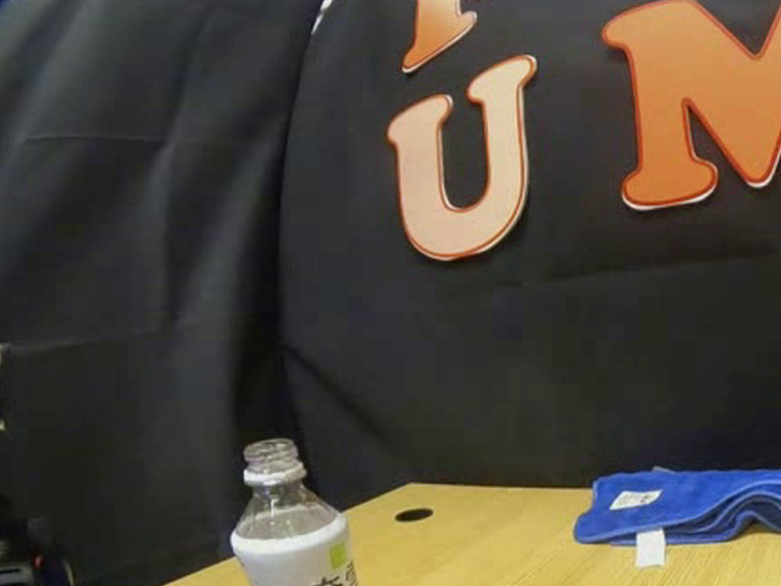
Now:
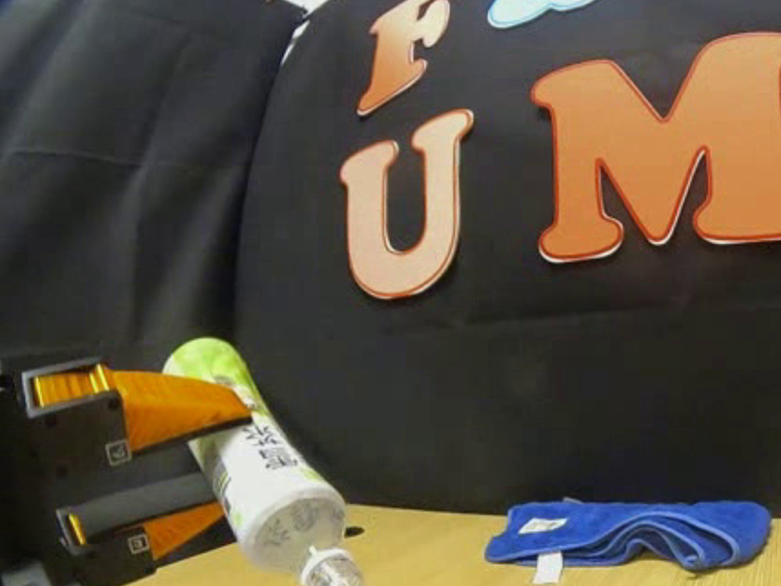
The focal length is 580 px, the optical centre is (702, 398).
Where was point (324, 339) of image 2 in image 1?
[379, 306]
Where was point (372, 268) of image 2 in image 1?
[429, 228]
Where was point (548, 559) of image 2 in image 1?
[649, 538]
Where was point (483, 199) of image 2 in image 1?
[553, 147]
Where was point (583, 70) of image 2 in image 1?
[659, 8]
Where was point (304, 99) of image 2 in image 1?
[341, 63]
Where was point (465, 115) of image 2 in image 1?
[526, 62]
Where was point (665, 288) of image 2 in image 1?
[766, 235]
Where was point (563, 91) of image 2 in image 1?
[638, 30]
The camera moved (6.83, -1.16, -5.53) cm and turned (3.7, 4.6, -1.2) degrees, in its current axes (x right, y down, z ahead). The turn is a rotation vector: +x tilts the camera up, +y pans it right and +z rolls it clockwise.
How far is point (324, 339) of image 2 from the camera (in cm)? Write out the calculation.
Same point in image 1: (379, 306)
Lens distortion: too large to triangulate
Estimated depth ≈ 83.3 cm
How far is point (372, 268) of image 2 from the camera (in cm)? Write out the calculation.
Same point in image 1: (429, 228)
Lens distortion: too large to triangulate
Estimated depth ≈ 78.9 cm
